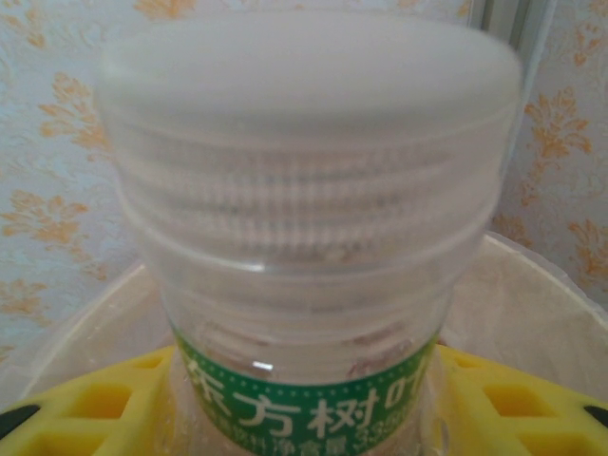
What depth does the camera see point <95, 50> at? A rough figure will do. approximately 21 cm
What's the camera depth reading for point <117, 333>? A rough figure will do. approximately 20 cm
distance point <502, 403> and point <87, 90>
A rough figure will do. approximately 25 cm
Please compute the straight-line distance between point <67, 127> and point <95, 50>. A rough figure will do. approximately 5 cm
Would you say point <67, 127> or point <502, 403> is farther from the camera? point <67, 127>
